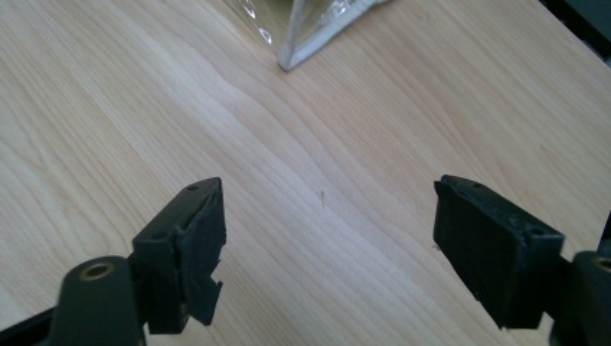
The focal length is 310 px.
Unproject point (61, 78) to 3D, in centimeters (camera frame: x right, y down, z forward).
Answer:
(-13.2, -5.2, 16.8)

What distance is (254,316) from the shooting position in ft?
0.508

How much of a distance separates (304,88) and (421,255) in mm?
133

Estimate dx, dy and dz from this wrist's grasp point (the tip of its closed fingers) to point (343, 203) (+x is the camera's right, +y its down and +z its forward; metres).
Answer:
(0.015, 0.010, 0.080)

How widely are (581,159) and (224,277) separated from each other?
0.323 metres

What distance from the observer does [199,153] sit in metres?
0.176

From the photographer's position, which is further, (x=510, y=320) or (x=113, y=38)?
(x=113, y=38)

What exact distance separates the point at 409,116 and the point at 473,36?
0.444ft

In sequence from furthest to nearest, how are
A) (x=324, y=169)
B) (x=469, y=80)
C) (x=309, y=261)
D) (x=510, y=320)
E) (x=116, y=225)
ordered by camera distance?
1. (x=469, y=80)
2. (x=324, y=169)
3. (x=309, y=261)
4. (x=116, y=225)
5. (x=510, y=320)

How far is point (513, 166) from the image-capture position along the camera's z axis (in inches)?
9.85

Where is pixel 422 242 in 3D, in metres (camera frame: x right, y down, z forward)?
(0.076, 0.044, 0.199)

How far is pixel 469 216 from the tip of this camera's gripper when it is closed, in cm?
4.6

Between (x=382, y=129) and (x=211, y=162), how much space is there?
0.121 meters

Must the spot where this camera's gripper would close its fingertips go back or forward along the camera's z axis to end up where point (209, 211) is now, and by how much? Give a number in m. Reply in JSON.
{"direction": "back", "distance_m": 0.029}

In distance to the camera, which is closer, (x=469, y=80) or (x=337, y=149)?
(x=337, y=149)

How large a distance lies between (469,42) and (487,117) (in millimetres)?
82

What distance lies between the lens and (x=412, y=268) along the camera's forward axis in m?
0.191

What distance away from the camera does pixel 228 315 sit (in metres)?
0.152

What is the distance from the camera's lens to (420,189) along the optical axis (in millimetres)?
214

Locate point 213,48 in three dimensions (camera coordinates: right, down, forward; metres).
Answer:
(-0.059, -0.082, 0.204)

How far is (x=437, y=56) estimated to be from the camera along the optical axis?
27.0 cm

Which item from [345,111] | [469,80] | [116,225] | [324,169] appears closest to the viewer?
[116,225]

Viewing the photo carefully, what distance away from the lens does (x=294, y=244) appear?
0.174 meters

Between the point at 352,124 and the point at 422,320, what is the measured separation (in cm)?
12.9

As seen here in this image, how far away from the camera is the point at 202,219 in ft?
0.258

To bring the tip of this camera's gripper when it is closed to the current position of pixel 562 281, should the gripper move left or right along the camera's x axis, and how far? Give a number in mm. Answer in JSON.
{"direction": "right", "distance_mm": 44}

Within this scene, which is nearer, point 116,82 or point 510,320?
point 510,320
